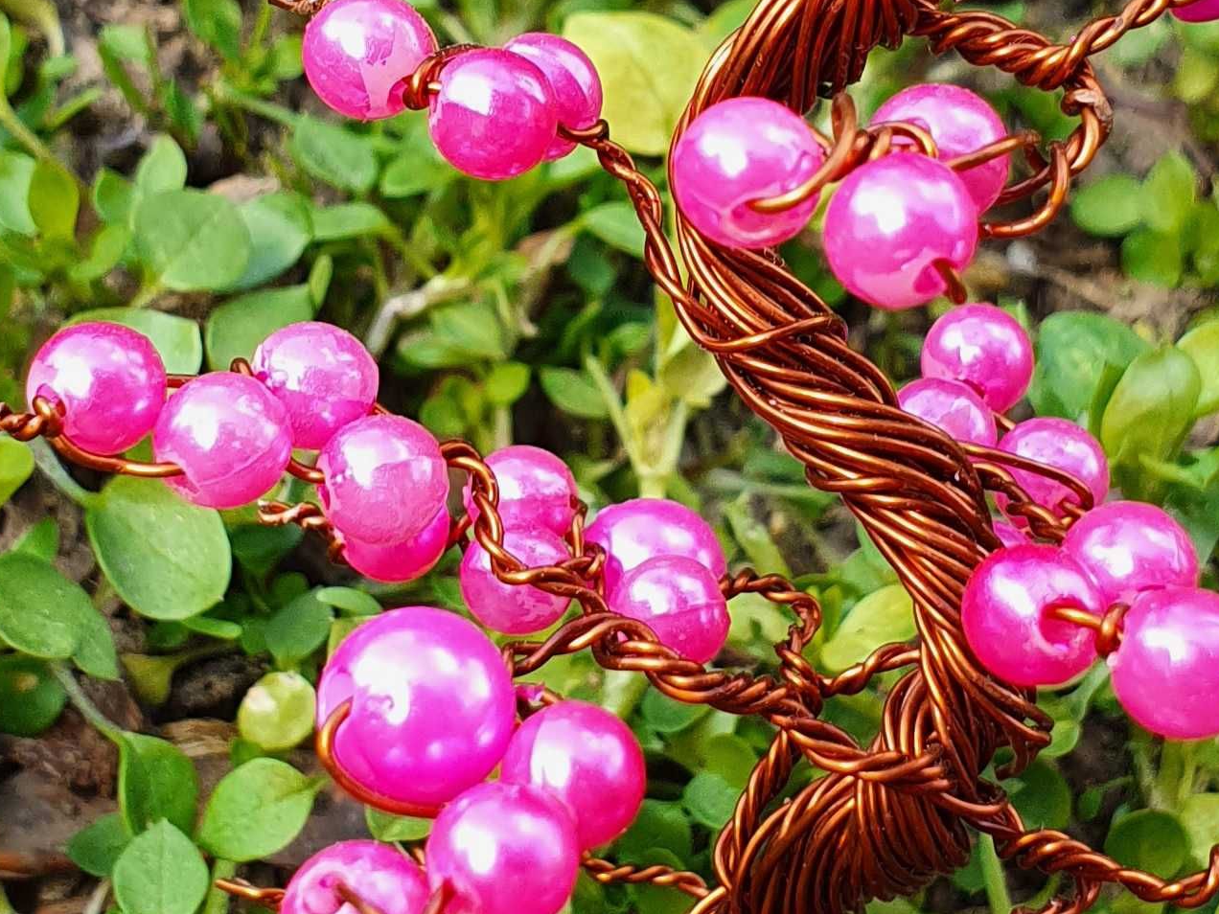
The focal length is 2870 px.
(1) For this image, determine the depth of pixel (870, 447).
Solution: Maybe 152mm.
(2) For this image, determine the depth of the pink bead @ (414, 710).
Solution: Maybe 155mm.
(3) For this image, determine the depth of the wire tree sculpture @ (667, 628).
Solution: Maybe 172mm.
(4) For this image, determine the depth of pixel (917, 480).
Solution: Maybe 153mm.
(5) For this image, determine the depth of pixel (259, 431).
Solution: Maybe 166mm.
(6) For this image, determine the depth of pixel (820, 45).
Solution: Maybe 157mm.
